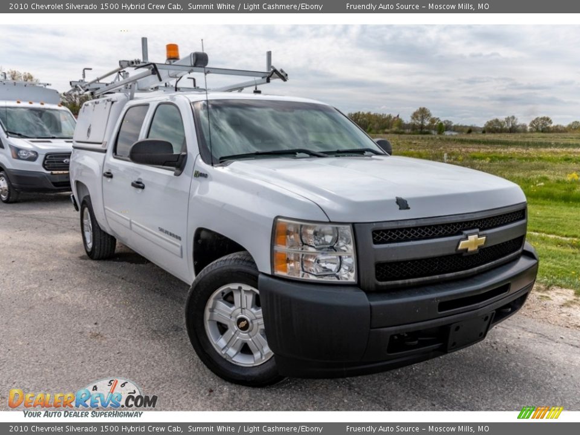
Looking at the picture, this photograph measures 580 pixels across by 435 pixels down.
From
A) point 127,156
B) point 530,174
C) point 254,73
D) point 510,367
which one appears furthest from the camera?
point 530,174

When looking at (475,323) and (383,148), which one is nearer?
(475,323)

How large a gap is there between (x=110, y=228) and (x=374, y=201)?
3.60 metres

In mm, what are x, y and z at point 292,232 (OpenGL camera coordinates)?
(11, -83, -2604)

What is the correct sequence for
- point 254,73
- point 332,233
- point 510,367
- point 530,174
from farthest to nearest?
point 530,174 > point 254,73 > point 510,367 > point 332,233

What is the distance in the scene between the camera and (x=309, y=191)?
2.71 m

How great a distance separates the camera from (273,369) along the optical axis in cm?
292

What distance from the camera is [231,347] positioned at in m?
3.12

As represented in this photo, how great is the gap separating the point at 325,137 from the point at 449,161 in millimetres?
12169

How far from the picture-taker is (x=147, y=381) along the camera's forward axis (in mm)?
3184

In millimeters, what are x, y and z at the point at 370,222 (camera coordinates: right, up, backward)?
(422, -27, -2537)

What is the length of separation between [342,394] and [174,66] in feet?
13.9

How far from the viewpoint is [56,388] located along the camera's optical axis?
309cm

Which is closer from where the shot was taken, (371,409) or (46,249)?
(371,409)

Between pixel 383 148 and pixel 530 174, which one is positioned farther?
pixel 530 174

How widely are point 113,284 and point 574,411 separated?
4197 mm

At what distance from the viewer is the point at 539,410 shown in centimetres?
293

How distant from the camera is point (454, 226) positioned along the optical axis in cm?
279

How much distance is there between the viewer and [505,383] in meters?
3.20

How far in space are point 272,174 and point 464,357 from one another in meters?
1.95

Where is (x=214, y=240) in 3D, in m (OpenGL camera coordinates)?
(-0.54, -0.17, -3.48)

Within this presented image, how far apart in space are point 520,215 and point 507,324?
4.09 feet

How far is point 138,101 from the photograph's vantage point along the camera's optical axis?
16.2 feet
